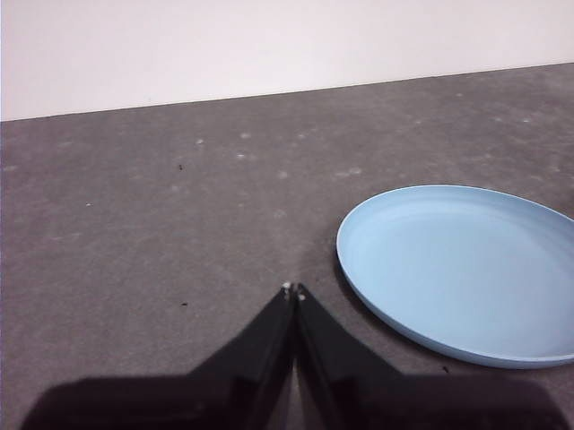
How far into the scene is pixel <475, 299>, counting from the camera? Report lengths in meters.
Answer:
0.296 meters
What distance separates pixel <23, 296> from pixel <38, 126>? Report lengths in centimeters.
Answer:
44.5 centimeters
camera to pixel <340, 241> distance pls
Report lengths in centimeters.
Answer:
32.8 centimeters
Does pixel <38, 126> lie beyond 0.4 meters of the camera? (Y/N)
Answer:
Y
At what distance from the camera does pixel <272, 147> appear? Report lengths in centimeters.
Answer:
56.0 centimeters
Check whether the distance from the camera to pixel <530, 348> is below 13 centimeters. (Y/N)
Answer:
N
